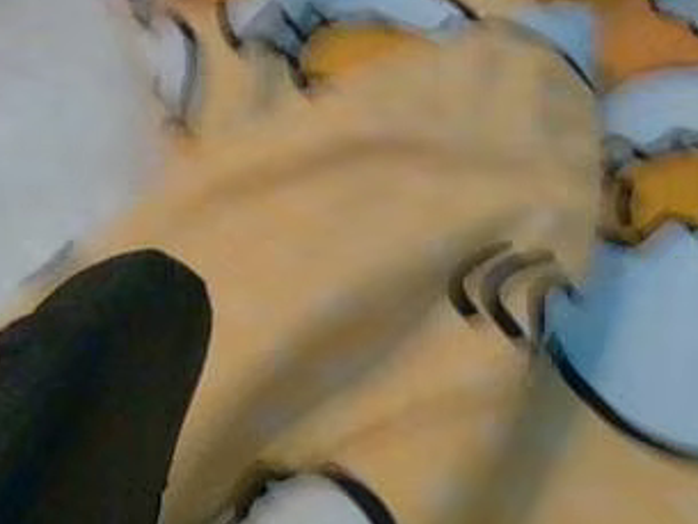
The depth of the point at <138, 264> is 9.7 cm.
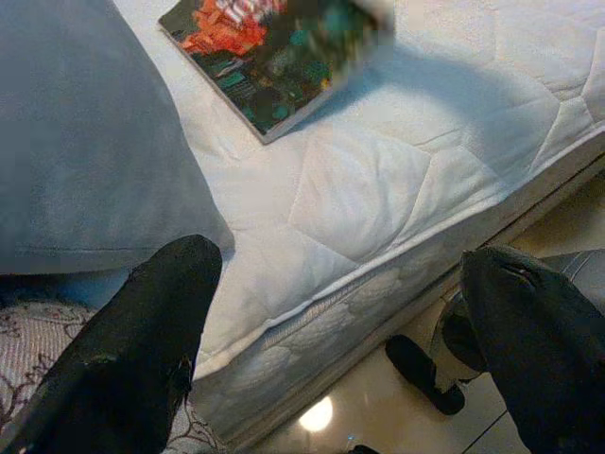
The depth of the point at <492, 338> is 8.5 cm.
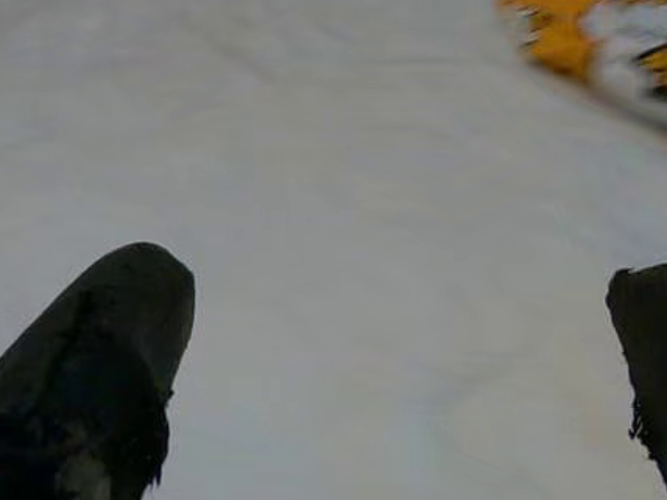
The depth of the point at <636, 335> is 9.5 cm.
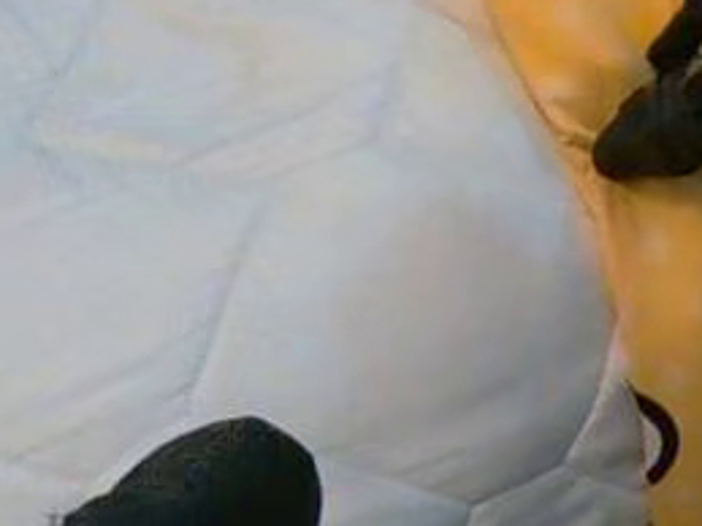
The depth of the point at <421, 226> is 35.8 cm.
